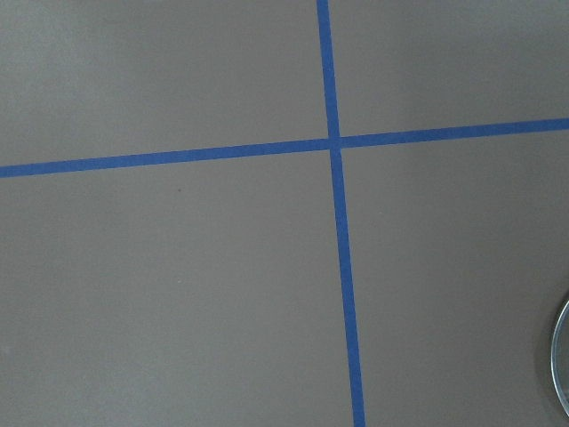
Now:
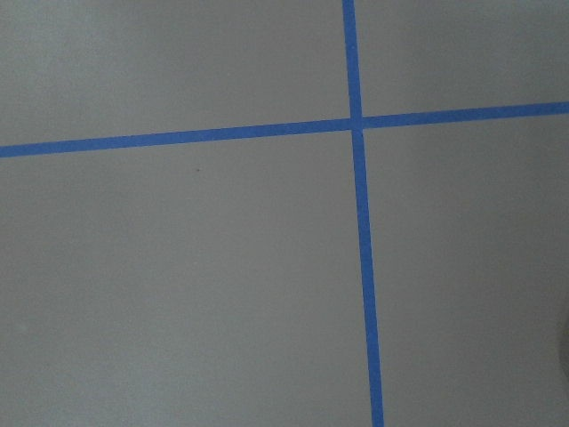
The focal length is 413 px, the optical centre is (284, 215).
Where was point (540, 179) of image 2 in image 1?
[512, 195]
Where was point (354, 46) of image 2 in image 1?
[331, 68]
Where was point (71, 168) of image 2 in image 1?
[54, 189]
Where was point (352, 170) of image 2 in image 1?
[331, 188]
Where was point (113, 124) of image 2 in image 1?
[95, 145]
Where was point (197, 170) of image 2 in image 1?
[179, 190]
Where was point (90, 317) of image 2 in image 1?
[74, 336]
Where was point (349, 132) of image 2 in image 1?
[328, 151]
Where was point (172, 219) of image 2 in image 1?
[154, 238]
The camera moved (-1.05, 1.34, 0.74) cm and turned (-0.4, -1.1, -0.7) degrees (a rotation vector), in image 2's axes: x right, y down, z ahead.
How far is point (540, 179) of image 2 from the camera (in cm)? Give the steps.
In image 1: (512, 195)
Lens distortion: small
Corrected for the turn = (512, 195) rotated by (0.4, 1.1, 0.7) degrees = (523, 195)
Shift in x = 523 - 540 = -17 px
Pixels from centre = 523 - 284 = 239 px
Depth = (focal length * move right - pixels from centre * move ahead) / shift = (413 * (-1.05) - 239 * 0.74) / (-17) = (-433.65 - 176.86) / (-17) = -610.51 / (-17) = 35.9 cm
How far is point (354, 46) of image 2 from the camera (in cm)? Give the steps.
In image 1: (331, 68)
Lens distortion: small
Corrected for the turn = (331, 68) rotated by (0.4, 1.1, 0.7) degrees = (341, 65)
Shift in y = 65 - 46 = 19 px
Pixels from centre = 65 - 215 = -150 px
Depth = (focal length * move down - pixels from centre * move ahead) / shift = (413 * 1.34 - (-150) * 0.74) / 19 = (553.42 - (-111)) / 19 = 664.42 / 19 = 35.0 cm
